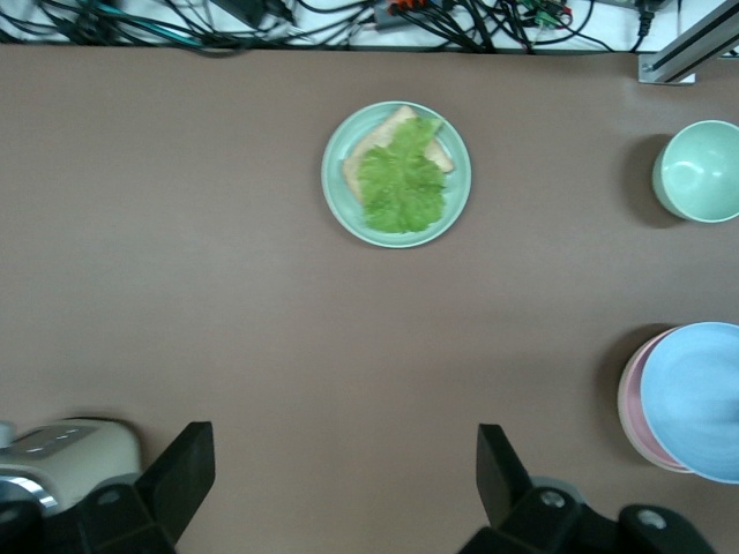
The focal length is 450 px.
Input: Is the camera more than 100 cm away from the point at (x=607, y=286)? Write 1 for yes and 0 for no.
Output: 0
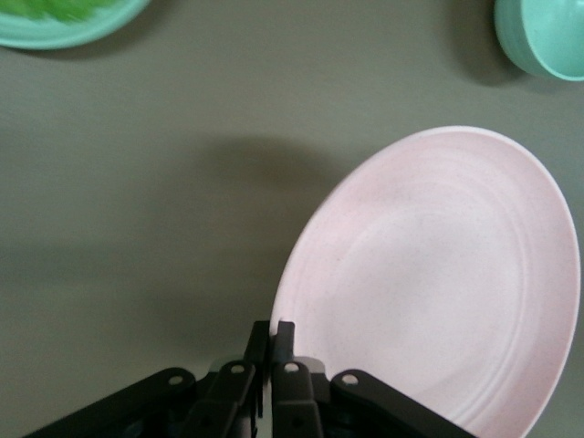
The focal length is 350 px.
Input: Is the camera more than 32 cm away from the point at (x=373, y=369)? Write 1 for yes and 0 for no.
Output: 0
